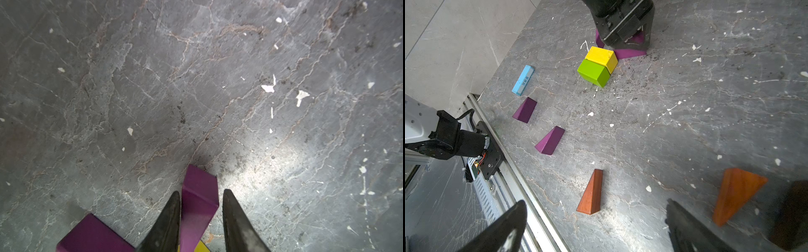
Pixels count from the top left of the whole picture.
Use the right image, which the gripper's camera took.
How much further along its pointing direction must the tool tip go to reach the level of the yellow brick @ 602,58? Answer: approx. 23.8 cm
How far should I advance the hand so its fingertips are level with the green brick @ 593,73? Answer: approx. 22.5 cm
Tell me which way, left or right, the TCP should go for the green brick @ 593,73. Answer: left
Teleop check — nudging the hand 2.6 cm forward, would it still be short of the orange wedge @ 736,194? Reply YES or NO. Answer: YES
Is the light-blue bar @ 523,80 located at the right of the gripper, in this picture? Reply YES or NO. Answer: NO
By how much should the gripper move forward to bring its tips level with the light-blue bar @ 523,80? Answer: approx. 35.2 cm
